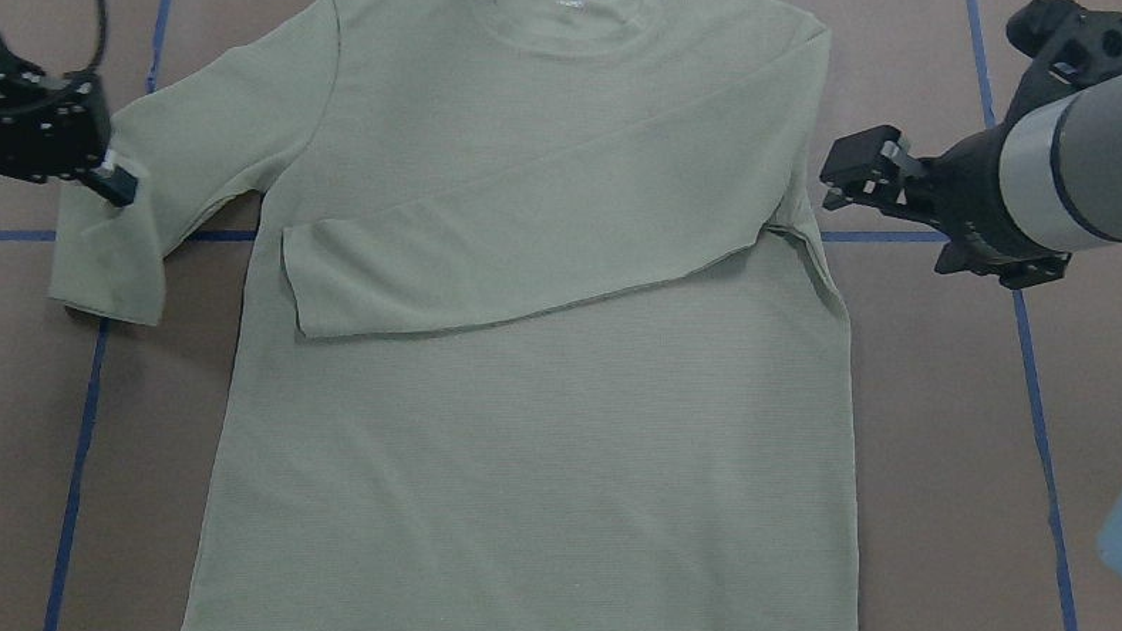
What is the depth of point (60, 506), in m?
0.806
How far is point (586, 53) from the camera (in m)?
0.965
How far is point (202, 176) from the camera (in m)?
0.913
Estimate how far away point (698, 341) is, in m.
0.860
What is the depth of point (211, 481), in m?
0.812
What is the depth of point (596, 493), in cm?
81.2
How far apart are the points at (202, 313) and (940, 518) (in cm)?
65.0
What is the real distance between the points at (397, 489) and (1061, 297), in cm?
60.2
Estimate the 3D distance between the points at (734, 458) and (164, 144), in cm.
59.7
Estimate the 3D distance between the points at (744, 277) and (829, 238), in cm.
8.7
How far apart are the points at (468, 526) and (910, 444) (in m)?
0.373
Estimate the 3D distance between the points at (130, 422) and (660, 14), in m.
0.618
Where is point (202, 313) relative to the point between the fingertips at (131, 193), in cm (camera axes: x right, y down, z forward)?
-1.7, 7.6, 17.1
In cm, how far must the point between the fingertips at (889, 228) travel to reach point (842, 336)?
19.7
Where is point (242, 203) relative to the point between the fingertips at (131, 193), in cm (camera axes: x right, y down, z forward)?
0.5, -2.4, 20.5
